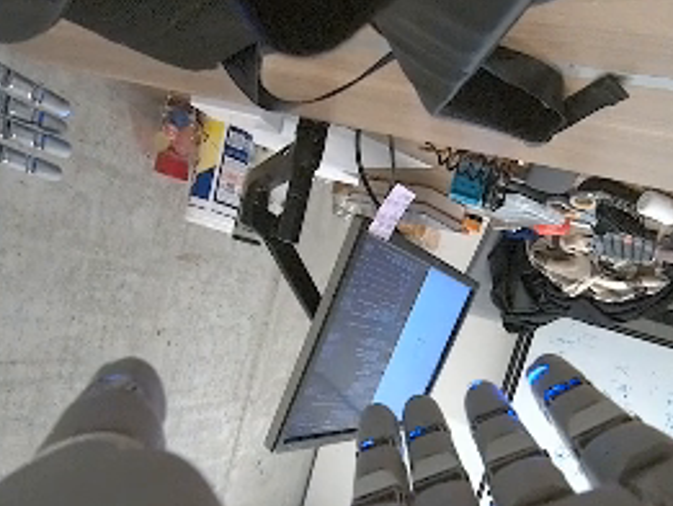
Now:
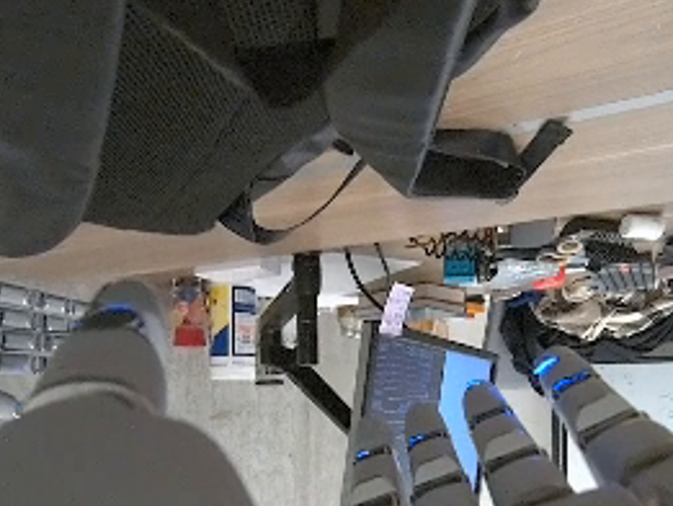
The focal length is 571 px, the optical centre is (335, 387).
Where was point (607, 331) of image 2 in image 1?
[589, 291]
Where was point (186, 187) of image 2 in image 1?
[190, 19]
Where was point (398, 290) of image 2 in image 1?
[400, 192]
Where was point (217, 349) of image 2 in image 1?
[199, 189]
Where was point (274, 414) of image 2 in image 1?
[244, 272]
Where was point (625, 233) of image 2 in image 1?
[641, 208]
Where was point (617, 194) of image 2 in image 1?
[646, 170]
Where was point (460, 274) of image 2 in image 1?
[466, 194]
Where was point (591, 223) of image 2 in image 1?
[611, 187]
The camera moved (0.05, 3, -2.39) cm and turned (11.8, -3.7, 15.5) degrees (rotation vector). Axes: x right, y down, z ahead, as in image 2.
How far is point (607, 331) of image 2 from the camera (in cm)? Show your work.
Same point in image 1: (589, 291)
Lens distortion: small, but non-square pixels can throw off triangulation
Depth ≈ 167.7 cm
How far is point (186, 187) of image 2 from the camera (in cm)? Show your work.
Same point in image 1: (190, 19)
Lens distortion: small, but non-square pixels can throw off triangulation
Depth ≈ 41.5 cm
